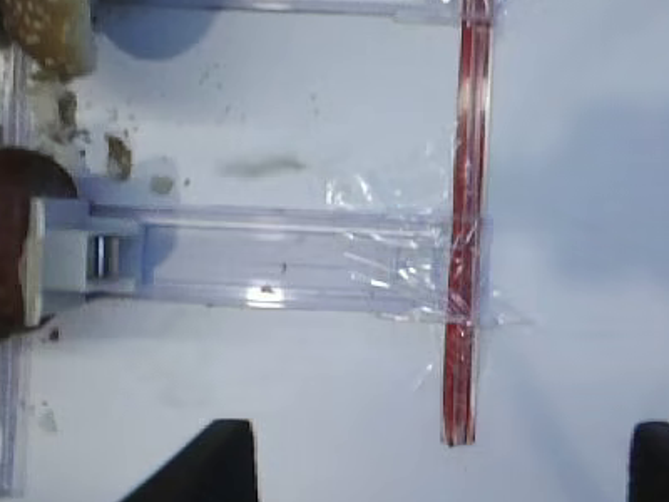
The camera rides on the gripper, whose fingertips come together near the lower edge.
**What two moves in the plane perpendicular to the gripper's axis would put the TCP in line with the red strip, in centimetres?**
right: 1.3 / up: 3.1

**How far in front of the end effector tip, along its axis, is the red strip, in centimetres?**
19.7

